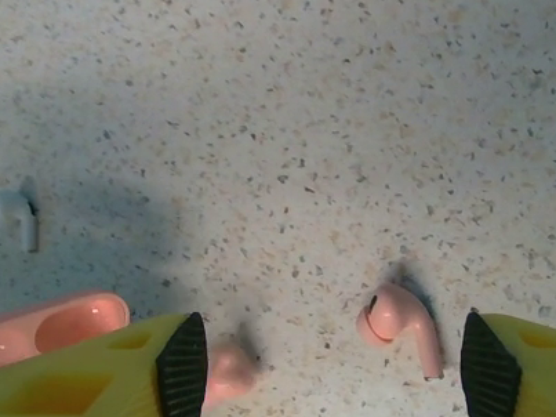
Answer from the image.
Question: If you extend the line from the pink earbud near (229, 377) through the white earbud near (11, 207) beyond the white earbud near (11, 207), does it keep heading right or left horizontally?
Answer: Left.

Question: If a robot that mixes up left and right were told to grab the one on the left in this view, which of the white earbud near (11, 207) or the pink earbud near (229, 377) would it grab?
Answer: The pink earbud.

